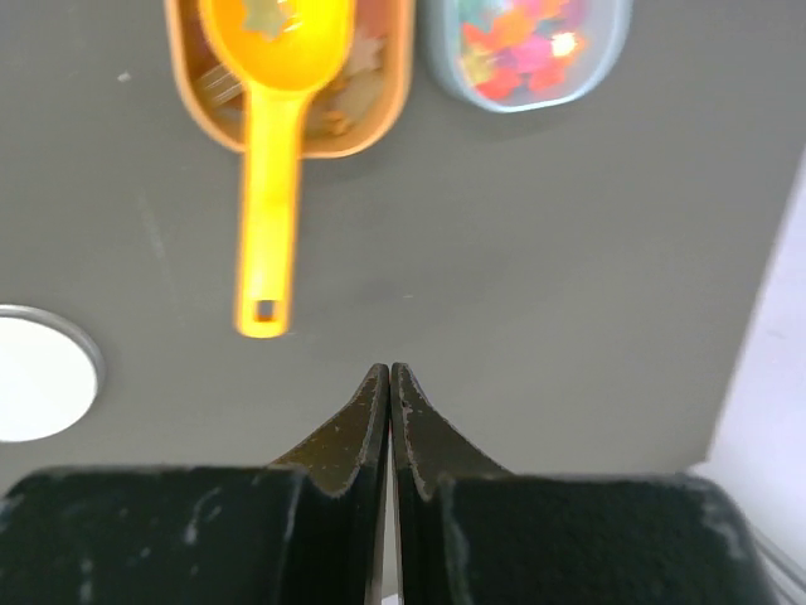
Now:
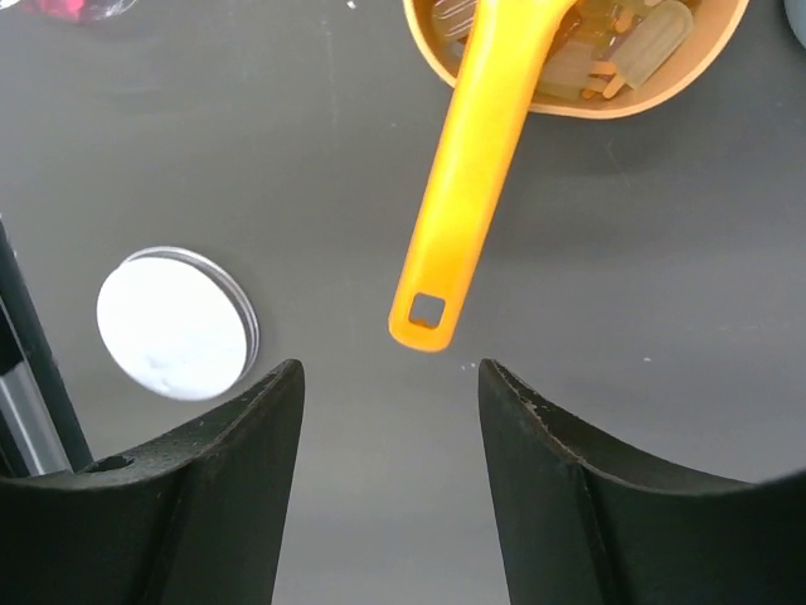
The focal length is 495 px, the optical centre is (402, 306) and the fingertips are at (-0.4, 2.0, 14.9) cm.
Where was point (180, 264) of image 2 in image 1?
[3, 318]
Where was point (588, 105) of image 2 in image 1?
[332, 146]
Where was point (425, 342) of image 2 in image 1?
[269, 331]
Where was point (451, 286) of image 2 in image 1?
[279, 289]
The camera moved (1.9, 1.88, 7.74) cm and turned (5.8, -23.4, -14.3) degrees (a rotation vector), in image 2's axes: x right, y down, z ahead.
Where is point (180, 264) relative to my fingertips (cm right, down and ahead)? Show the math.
Same point in image 1: (3, 318)
Lens distortion: small
Without the rotation = (3, 318) rotated by (-5.8, 23.4, 14.3) degrees = (265, 303)
Parallax in x = 265 - 180 = 85 px
Pixels from centre = 265 - 402 = -137 px
Depth = (focal length * move right - pixels from centre * move ahead) / parallax = (495 * 1.9 - (-137) * 7.74) / 85 = (940.5 - (-1060.38)) / 85 = 2000.88 / 85 = 23.5 cm
Right of the camera = (x - centre x) * depth / focal length = (180 - 402) * 23.5 / 495 = -10.5 cm
Down from the camera = (y - centre y) * depth / focal length = (264 - 306) * 23.5 / 495 = -2.0 cm
Offset = (right, down, depth) - fingertips = (-10.5, -2.0, 23.5) - (-0.4, 2.0, 14.9) = (-10.1, -4.0, 8.6) cm
If I closed now, would that point be between the fingertips? no
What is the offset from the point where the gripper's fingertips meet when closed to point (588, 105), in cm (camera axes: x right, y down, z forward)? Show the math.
Same point in image 1: (332, 146)
Lens distortion: small
Without the rotation = (332, 146) rotated by (-5.8, 23.4, 14.3) degrees = (572, 208)
Parallax in y = 208 - 105 = 103 px
Pixels from centre = 208 - 306 = -98 px
Depth = (focal length * move down - pixels from centre * move ahead) / parallax = (495 * 1.88 - (-98) * 7.74) / 103 = (930.6 - (-758.52)) / 103 = 1689.12 / 103 = 16.4 cm
Right of the camera = (x - centre x) * depth / focal length = (588 - 402) * 16.4 / 495 = 6.2 cm
Down from the camera = (y - centre y) * depth / focal length = (105 - 306) * 16.4 / 495 = -6.7 cm
Offset = (right, down, depth) - fingertips = (6.2, -6.7, 16.4) - (-0.4, 2.0, 14.9) = (6.6, -8.7, 1.5) cm
If I closed now, would that point be between the fingertips? no
